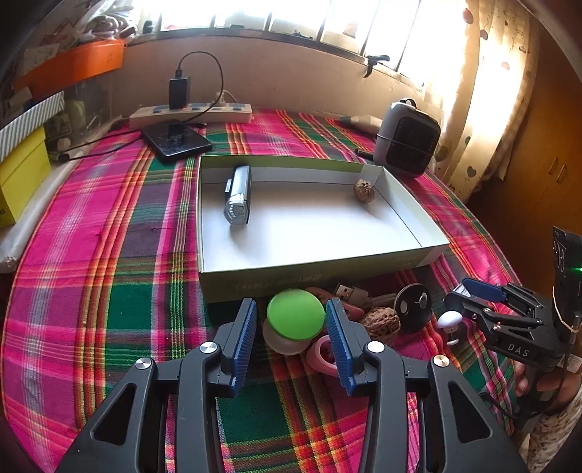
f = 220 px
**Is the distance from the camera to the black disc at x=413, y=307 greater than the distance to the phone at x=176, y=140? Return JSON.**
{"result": false}

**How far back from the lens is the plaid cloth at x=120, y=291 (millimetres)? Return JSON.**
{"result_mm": 130}

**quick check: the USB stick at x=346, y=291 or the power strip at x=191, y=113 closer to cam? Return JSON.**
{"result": "USB stick"}

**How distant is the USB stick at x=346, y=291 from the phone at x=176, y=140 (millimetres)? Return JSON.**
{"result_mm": 305}

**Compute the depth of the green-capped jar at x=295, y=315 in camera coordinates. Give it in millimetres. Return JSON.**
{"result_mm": 121}

